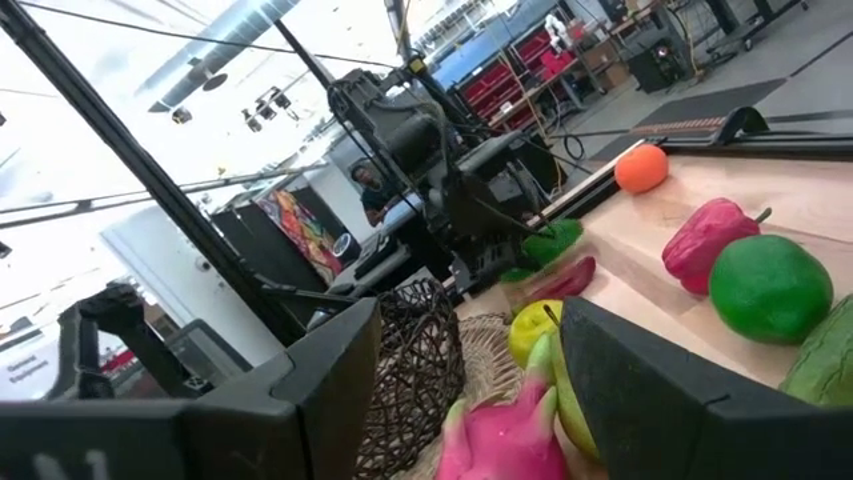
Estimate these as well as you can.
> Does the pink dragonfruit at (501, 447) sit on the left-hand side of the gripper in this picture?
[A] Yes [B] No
[B]
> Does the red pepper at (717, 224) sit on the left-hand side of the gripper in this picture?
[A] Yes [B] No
[B]
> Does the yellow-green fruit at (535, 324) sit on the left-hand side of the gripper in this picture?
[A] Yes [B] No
[B]
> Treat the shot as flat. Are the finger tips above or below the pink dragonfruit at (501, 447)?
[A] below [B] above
[B]
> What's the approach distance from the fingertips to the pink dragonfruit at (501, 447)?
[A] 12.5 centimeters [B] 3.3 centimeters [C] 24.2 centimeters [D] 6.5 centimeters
[A]
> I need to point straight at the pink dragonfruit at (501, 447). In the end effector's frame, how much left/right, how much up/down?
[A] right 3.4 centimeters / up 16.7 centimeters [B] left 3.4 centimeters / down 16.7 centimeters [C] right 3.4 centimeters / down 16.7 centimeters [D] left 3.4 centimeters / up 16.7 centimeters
[C]
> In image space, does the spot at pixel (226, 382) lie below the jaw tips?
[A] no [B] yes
[B]
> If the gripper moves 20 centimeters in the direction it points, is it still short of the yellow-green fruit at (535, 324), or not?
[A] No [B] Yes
[B]
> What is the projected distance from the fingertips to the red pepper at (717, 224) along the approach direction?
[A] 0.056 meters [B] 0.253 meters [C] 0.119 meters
[B]
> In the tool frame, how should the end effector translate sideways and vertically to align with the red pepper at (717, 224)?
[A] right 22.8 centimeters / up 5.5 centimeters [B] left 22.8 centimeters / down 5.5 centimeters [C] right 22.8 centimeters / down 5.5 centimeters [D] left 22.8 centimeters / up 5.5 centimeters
[C]
